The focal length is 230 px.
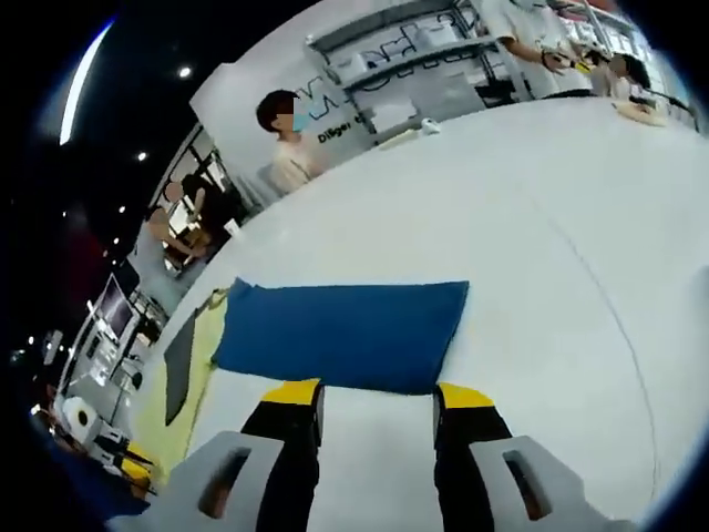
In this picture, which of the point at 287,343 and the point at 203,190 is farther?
the point at 203,190

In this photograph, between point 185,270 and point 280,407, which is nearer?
point 280,407

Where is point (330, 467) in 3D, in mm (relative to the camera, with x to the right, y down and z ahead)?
(-23, 122, 112)

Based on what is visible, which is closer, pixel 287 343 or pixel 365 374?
pixel 365 374

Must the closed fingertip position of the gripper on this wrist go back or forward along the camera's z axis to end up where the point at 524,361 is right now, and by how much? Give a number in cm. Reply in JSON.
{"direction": "back", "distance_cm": 2.2}

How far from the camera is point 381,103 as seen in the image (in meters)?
2.00

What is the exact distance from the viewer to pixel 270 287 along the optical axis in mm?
351

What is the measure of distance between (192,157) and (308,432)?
472.8 cm

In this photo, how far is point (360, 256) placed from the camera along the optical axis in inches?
11.07

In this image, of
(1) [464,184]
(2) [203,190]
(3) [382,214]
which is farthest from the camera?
(2) [203,190]

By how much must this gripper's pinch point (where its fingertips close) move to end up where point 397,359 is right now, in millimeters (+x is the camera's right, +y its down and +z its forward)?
(9, 2, 26)

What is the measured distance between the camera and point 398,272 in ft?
0.73

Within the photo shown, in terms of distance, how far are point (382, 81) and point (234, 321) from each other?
8.647ft

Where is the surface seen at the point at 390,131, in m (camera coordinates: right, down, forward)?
(0.205, -1.277, 1.772)

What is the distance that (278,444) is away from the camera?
0.05 m

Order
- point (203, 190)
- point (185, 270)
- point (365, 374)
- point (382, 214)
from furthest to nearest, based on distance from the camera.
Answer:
point (185, 270)
point (203, 190)
point (382, 214)
point (365, 374)

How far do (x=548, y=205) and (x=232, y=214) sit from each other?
2.59 metres

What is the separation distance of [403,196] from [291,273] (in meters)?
0.21

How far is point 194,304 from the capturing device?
0.60m

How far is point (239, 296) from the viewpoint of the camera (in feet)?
1.26

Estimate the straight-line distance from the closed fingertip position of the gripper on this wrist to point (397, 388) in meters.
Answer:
0.02

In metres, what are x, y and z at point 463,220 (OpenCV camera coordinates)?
(0.104, -0.061, 0.233)

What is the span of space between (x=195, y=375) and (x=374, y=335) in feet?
1.05

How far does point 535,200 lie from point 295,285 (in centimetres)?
31.7

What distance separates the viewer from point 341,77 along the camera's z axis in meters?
1.46

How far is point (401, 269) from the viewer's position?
22.4 centimetres

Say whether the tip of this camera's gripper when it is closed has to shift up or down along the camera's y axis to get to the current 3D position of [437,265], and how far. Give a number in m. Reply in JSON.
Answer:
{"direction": "up", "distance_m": 0.065}
